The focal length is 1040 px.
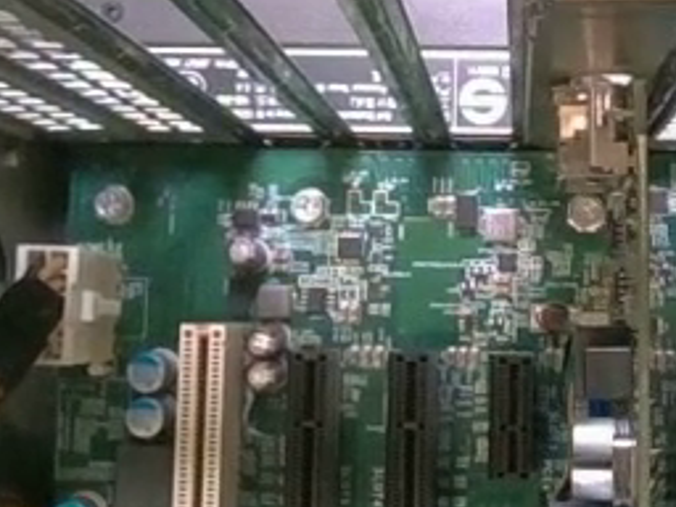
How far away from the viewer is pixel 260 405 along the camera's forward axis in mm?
221

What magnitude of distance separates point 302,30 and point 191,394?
95mm

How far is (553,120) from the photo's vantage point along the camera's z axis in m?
0.19

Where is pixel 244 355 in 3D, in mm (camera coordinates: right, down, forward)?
(-18, 21, 219)

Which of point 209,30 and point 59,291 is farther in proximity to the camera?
point 59,291

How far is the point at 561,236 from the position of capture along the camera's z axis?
0.22m

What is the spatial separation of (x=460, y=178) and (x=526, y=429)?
5.5 centimetres

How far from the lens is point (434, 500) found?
0.706ft

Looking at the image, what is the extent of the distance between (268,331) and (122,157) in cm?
5.1

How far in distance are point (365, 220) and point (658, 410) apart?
0.241 ft

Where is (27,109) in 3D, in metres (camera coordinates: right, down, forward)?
(-0.055, -0.026, 0.198)

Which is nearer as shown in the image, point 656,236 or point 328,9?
point 328,9

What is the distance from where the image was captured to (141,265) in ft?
0.76

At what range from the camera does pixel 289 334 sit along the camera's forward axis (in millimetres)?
224

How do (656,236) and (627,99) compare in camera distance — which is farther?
(656,236)

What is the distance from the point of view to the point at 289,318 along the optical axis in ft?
0.74

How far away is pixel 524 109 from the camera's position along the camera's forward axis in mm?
182

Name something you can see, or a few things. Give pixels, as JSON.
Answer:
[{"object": "gpu", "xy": [587, 495]}]
